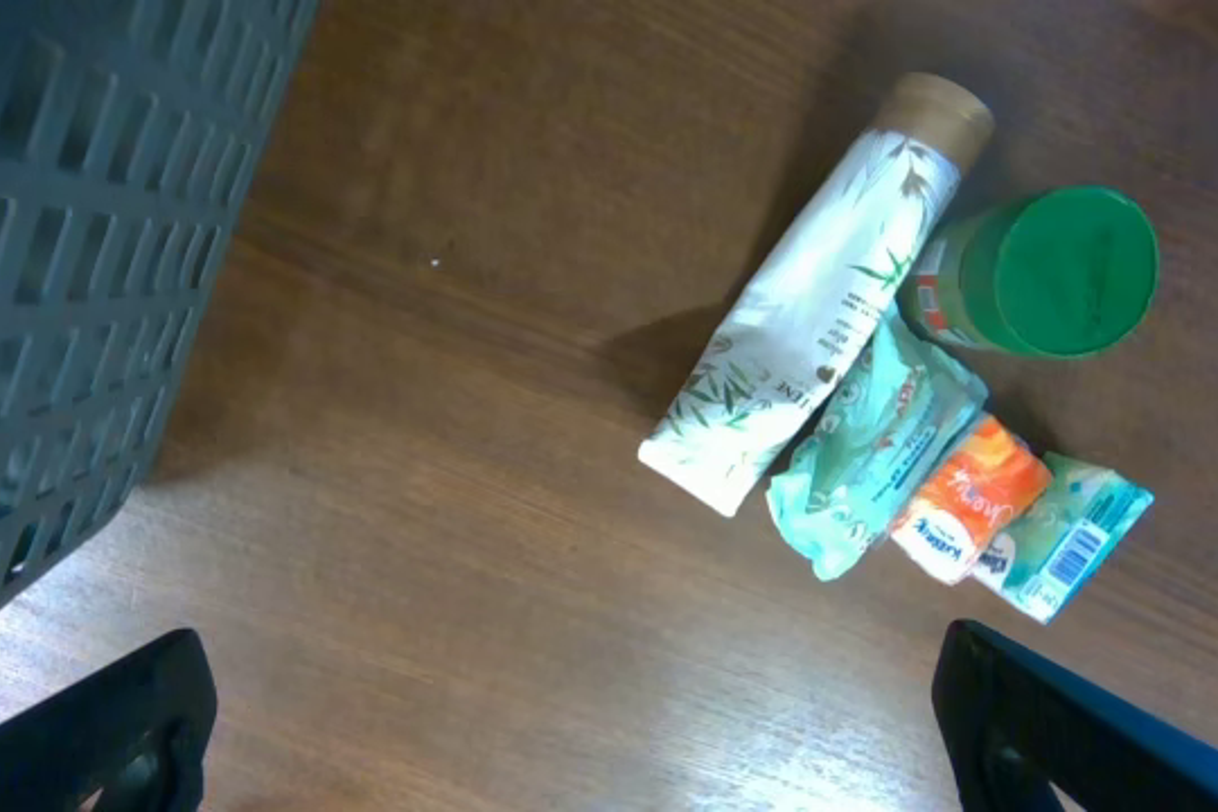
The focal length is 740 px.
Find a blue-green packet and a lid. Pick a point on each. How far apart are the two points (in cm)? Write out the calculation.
Blue-green packet: at (1052, 549), depth ≈ 33.3 cm
Lid: at (1077, 274), depth ≈ 28.0 cm
Gap in the image plane ≈ 11.9 cm
Depth gap = 33.3 − 28.0 = 5.3 cm
Straight-line distance = √(gap in the image plane² + depth gap²) = √(11.9² + 5.3²) = 13.0 cm
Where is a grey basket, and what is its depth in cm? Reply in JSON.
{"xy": [64, 116], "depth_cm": 17.1}
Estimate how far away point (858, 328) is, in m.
0.32
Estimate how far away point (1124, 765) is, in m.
0.07
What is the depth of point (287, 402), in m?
0.36
